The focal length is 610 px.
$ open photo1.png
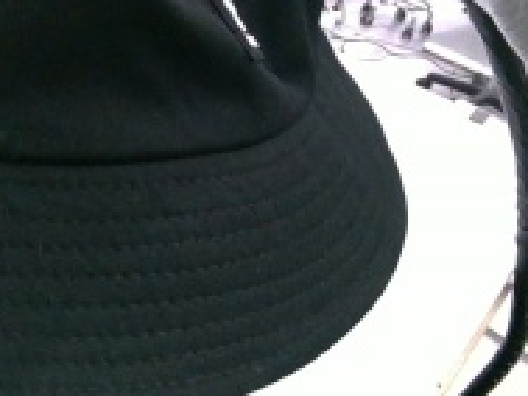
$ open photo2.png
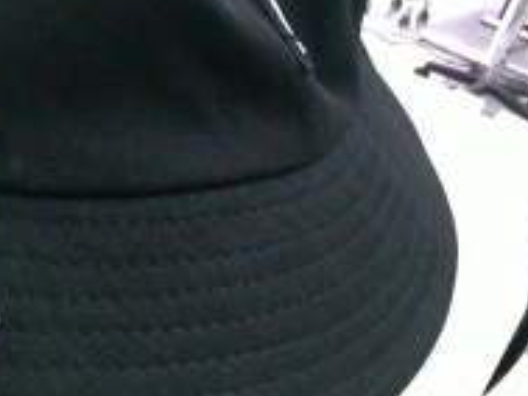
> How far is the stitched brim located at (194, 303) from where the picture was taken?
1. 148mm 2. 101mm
1
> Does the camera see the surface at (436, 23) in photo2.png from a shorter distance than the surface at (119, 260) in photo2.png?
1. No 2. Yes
1
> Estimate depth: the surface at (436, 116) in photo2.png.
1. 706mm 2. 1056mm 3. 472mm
1
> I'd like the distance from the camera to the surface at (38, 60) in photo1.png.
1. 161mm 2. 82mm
1
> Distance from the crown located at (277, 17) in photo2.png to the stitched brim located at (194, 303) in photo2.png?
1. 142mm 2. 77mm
2
